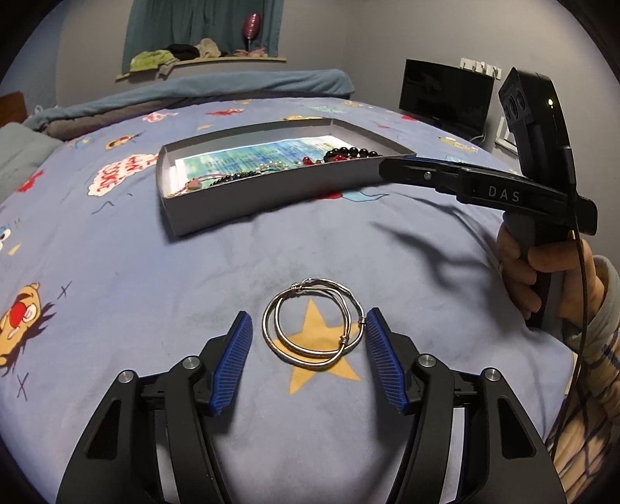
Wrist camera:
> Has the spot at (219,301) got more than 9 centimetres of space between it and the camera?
yep
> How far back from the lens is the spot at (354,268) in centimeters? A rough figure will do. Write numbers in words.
fifteen centimetres
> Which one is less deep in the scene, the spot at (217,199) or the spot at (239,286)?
the spot at (239,286)
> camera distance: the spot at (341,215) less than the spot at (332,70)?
yep
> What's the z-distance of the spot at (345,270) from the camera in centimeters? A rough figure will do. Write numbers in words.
fifteen centimetres
